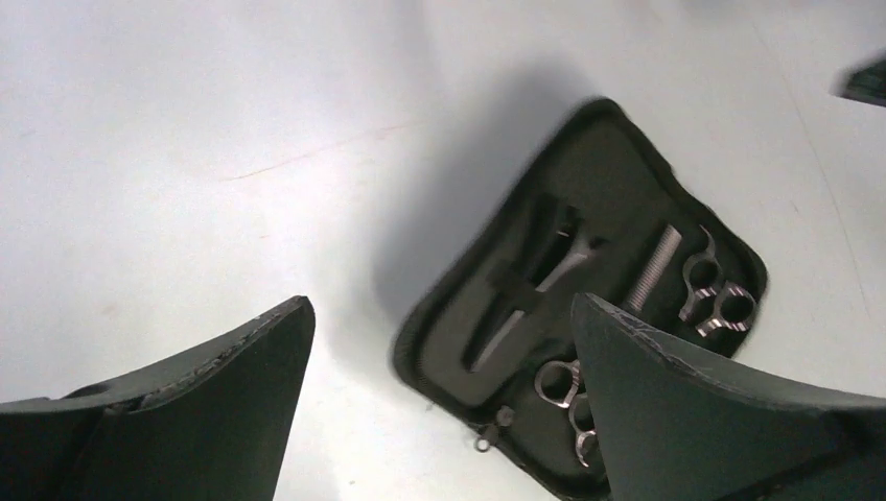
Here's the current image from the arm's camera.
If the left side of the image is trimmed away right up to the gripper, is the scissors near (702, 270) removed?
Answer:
no
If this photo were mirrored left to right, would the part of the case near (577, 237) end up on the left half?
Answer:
yes
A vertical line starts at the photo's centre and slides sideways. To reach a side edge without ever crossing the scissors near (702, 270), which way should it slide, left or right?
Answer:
left
